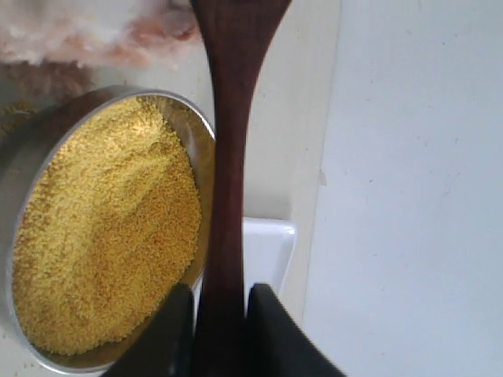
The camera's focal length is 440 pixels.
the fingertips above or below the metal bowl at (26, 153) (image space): below
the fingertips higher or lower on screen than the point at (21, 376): higher
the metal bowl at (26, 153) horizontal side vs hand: left
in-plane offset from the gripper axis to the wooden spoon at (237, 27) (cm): 0.4 to the right / 7.3 up
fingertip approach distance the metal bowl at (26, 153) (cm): 6.5
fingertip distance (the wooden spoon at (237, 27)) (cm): 7.4
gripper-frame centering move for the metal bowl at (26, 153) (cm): 7.3 to the left / 2.8 up
